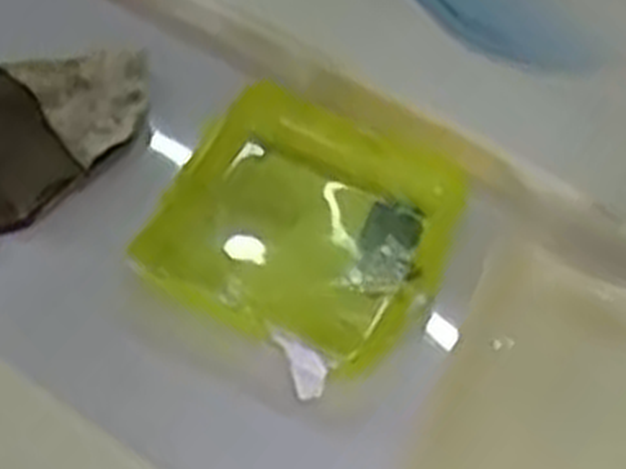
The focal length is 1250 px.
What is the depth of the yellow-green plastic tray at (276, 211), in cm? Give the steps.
Endpoints: (183, 165), (437, 292)
Real size ≈ 13.5 cm
Size in pixels = √((437 - 183)² + (292 - 165)²) = 284 px
Depth = focal length · real size / size in pixels = 1250 · 13.5 / 284 = 59.4 cm
